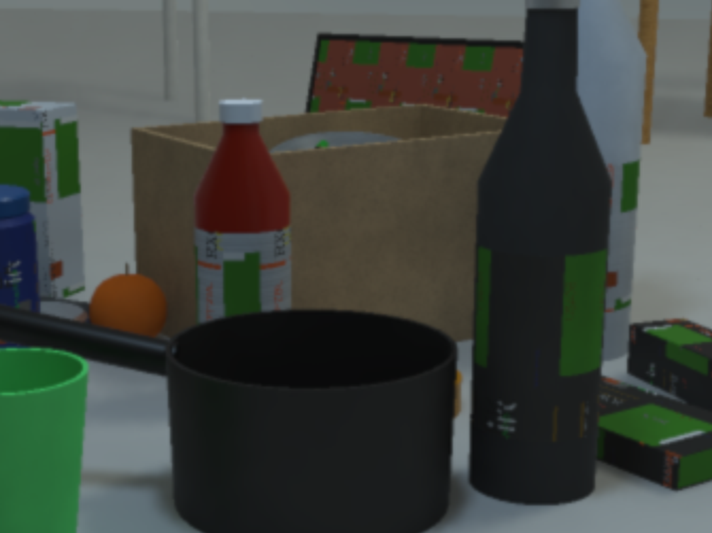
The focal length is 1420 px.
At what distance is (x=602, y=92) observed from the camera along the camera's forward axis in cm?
108.3

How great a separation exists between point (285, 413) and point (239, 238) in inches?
9.89

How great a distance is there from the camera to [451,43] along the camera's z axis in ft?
5.715

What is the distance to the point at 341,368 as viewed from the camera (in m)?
0.915

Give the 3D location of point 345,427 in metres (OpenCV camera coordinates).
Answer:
(-0.006, 0.086, 0.755)

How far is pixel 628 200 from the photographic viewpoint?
43.87 inches

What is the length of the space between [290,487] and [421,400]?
8.6 centimetres

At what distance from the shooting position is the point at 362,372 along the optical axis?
911mm

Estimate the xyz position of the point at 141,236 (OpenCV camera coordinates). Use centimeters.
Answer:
(-18.4, -2.6, 121.6)

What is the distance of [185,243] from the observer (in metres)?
1.140

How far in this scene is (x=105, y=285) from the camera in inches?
45.08

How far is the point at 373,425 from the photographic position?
2.495ft

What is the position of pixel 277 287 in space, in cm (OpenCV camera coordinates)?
(-5.5, 1.5, 99.9)

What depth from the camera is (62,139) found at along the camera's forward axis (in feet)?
4.253
